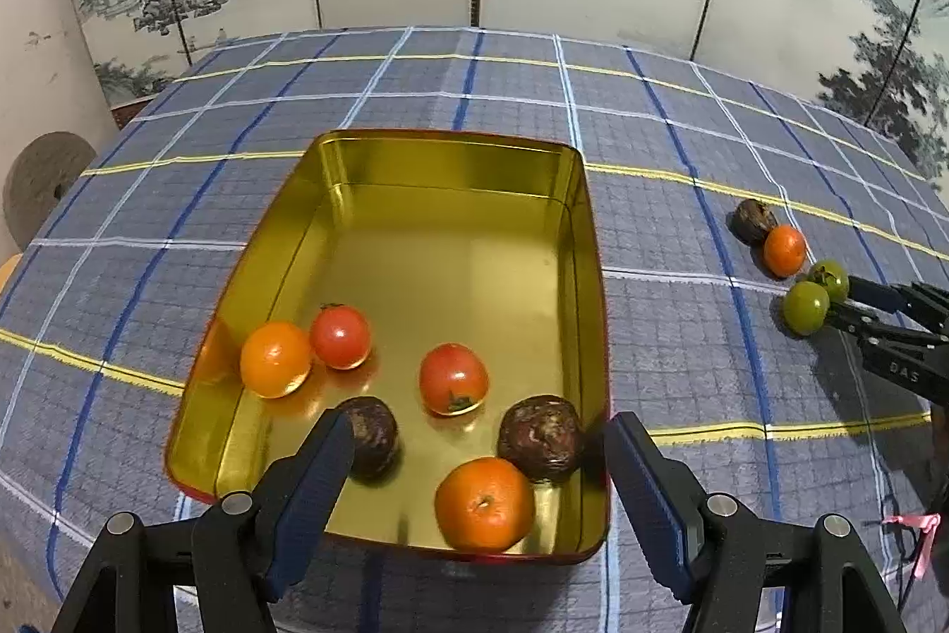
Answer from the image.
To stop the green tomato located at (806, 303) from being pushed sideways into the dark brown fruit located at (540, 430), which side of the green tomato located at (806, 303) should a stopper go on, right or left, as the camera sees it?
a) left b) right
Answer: a
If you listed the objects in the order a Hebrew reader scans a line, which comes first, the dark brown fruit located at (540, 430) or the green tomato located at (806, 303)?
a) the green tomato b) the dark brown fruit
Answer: a
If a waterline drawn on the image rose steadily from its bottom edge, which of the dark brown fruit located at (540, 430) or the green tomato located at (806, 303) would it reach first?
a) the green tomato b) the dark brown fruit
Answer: b
